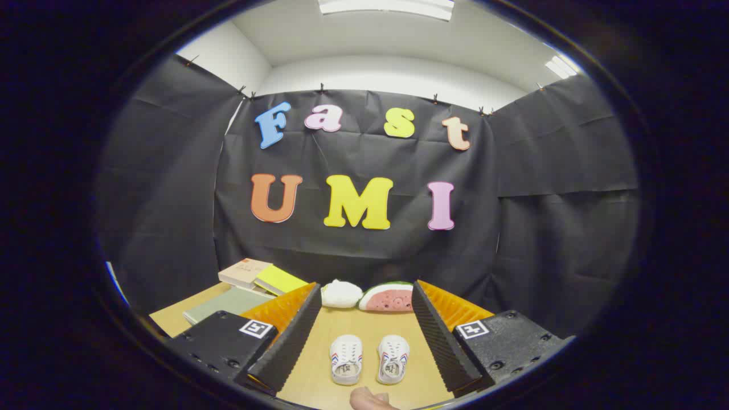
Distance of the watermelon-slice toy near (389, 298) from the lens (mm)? about 613 mm
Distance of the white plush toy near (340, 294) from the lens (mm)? about 622 mm
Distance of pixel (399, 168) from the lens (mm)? about 928 mm
